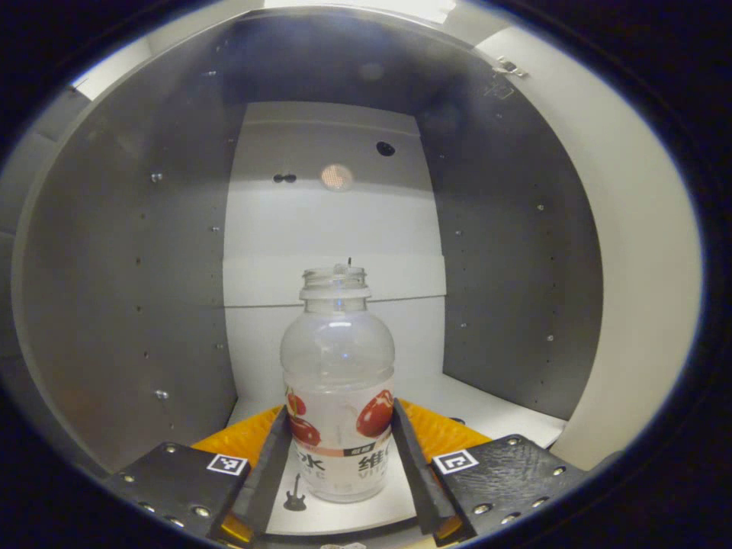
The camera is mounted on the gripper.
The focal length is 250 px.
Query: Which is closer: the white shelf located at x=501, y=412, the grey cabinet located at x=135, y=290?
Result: the grey cabinet
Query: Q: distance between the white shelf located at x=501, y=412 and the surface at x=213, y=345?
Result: 0.380 m
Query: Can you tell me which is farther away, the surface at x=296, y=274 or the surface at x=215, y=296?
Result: the surface at x=296, y=274
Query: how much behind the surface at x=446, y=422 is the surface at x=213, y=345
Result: 0.135 m
